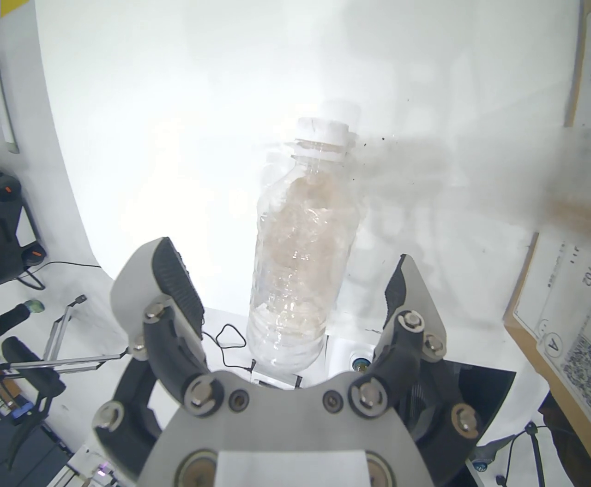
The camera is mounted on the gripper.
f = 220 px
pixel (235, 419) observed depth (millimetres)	53
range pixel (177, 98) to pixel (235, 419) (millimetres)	213
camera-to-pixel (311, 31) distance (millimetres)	132
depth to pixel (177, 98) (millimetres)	170
